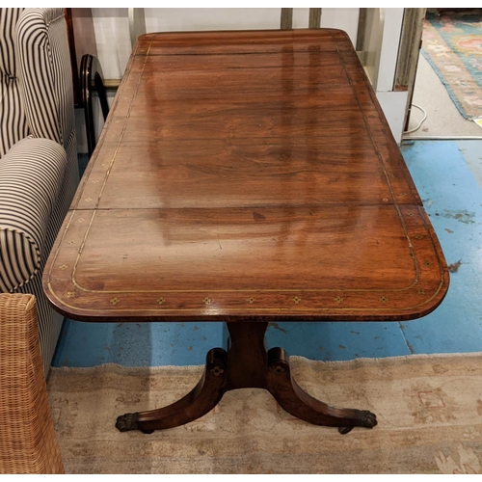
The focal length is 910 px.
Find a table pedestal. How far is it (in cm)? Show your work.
Pixel: (247, 376)
Opposite edges: (118, 418), (374, 415)
Size in the image = sqrt((374 - 118)**2 + (418 - 415)**2) = 256 px
Physical size ~ 61.0 cm
Distance = focal length * physical size / size in the image = 910 * 61.0 / 256 = 216.8 cm
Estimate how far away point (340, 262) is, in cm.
183.3
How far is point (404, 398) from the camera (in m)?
2.366
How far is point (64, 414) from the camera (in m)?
2.336
